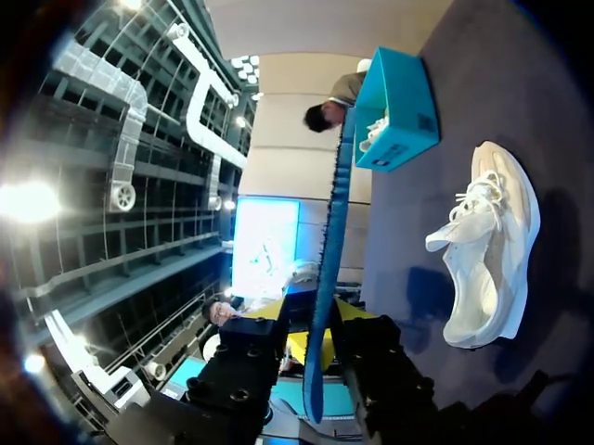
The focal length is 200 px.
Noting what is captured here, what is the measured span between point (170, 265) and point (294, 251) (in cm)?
523.1

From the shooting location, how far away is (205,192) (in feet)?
19.896

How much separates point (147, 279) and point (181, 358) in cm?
355.5

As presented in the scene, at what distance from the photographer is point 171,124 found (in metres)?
3.889

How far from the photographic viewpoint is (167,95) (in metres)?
3.284

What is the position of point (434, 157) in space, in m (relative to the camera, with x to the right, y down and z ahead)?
(0.308, -0.176, 0.389)

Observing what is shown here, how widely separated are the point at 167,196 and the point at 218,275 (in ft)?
12.406

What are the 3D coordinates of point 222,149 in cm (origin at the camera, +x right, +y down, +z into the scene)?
(-287.4, -257.1, 557.5)

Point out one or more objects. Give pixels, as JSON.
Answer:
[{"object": "shoe", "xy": [487, 251]}, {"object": "insole", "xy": [334, 213]}]

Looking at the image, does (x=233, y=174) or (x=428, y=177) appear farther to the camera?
(x=233, y=174)

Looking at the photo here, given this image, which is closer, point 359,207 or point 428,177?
point 428,177

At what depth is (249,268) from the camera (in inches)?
74.53

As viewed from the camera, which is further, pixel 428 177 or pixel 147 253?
pixel 147 253

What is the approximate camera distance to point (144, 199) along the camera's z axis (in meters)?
3.873

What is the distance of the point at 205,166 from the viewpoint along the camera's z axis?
19.551ft

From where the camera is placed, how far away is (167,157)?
13.864 ft

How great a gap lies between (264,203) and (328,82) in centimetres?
171.4

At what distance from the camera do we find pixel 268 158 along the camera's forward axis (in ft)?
7.091
